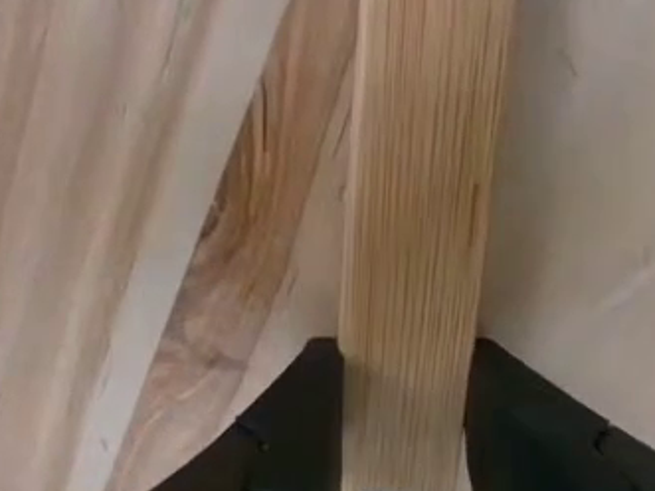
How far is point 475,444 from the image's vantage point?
8.5cm

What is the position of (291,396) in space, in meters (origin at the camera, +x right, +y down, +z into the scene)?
(-0.004, 0.019, 0.079)

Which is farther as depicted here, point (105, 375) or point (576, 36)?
point (105, 375)

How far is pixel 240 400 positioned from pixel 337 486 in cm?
1.9

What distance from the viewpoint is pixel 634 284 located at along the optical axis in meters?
0.080

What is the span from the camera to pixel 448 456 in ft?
0.293

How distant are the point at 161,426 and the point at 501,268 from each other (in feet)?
0.178

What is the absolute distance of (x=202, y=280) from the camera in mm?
83

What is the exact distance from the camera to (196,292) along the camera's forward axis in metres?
0.084

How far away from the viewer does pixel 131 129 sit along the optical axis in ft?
0.248

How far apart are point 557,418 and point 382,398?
0.023 metres

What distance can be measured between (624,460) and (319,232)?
4.2cm

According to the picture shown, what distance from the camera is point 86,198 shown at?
0.079 meters

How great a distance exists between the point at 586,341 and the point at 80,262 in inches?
2.64

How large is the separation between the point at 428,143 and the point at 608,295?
31 millimetres

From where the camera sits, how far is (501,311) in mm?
82

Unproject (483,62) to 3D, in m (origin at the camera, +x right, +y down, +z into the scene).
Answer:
(0.017, -0.020, 0.070)

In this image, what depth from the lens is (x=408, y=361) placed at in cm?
8.4

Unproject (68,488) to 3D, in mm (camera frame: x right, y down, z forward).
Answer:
(-39, 36, 96)
